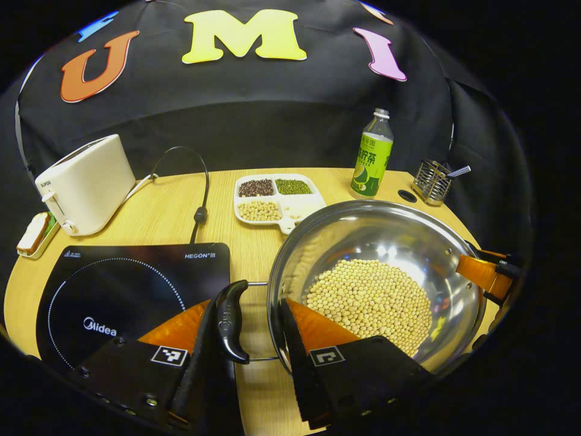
Prompt: nearer the camera? pixel (159, 129) or pixel (304, 314)
(A) pixel (159, 129)
(B) pixel (304, 314)
Response: (B)

Prompt: For this photo, is pixel (367, 232) or pixel (295, 353) closer to the camera?
(A) pixel (295, 353)
(B) pixel (367, 232)
Response: (A)

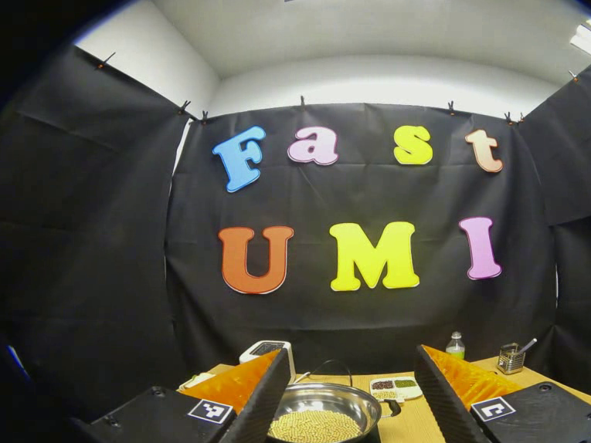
Prompt: nearer the camera? pixel (247, 115) or pixel (306, 297)
(A) pixel (247, 115)
(B) pixel (306, 297)
Response: (B)

Prompt: For this photo, is pixel (536, 119) or pixel (502, 309) closer to the camera?
(A) pixel (536, 119)
(B) pixel (502, 309)
Response: (B)

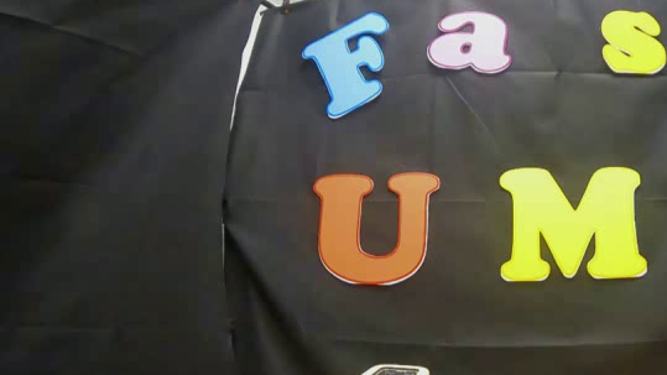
Prompt: nearer the camera? pixel (151, 275) or pixel (567, 336)
(A) pixel (567, 336)
(B) pixel (151, 275)
Response: (A)

Prompt: For this photo, is pixel (532, 214) or pixel (324, 145) closer to the camera?
(A) pixel (532, 214)
(B) pixel (324, 145)
Response: (A)

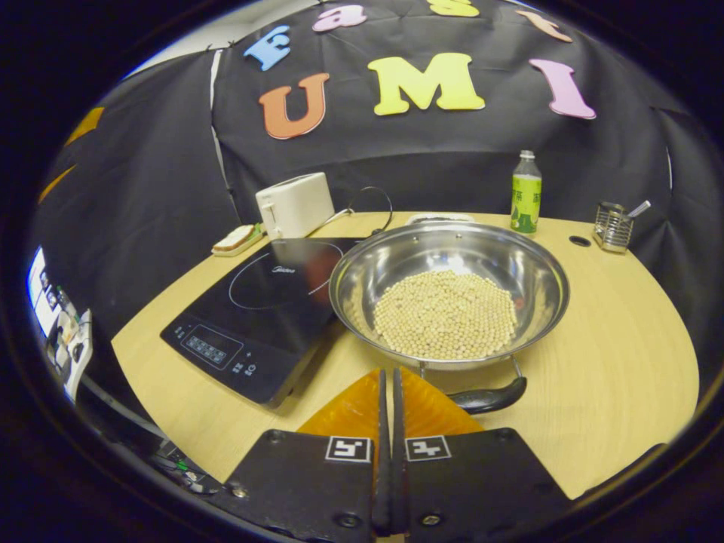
Prompt: nearer the camera? pixel (573, 338) or pixel (563, 208)
(A) pixel (573, 338)
(B) pixel (563, 208)
Response: (A)

Prompt: For this photo, is pixel (365, 348) or pixel (412, 231) closer to the camera?
(A) pixel (365, 348)
(B) pixel (412, 231)
Response: (A)

